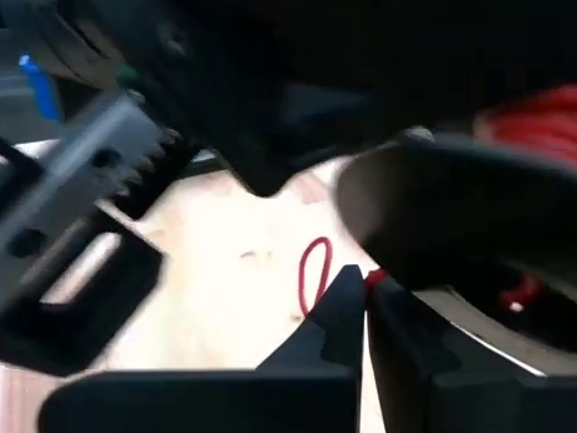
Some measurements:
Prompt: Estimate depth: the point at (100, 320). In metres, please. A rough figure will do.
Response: 0.10 metres

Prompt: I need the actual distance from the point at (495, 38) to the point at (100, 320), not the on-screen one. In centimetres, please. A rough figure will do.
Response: 10 centimetres

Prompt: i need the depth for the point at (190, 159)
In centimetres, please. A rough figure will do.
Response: 10 centimetres

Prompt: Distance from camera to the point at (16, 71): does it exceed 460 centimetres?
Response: Nope

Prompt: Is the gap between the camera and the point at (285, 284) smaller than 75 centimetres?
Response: Yep

